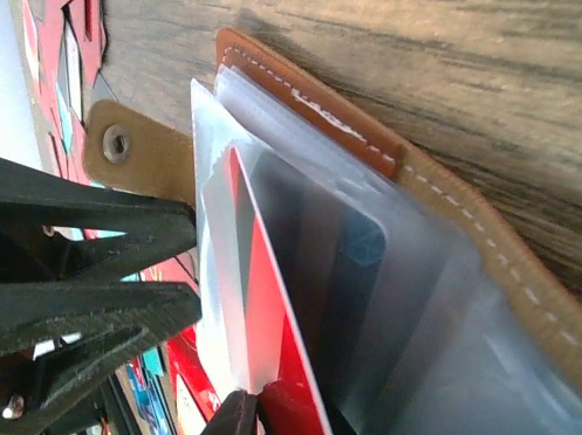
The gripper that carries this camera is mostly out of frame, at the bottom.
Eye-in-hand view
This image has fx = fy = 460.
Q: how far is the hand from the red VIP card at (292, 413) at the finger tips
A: 0.8 inches
